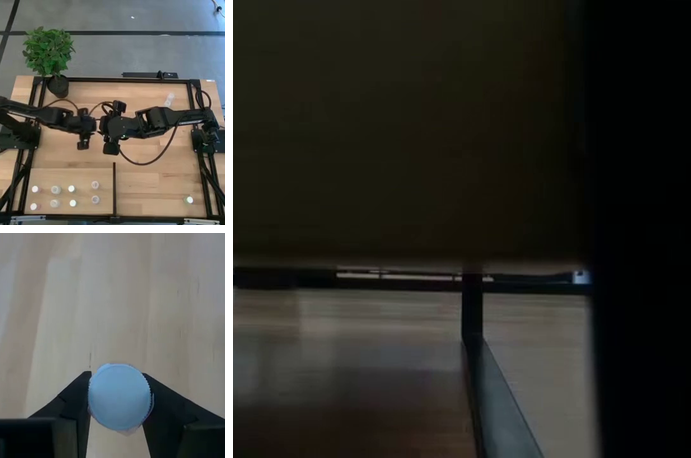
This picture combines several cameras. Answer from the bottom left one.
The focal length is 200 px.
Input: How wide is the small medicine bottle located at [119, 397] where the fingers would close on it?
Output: approximately 2.7 centimetres
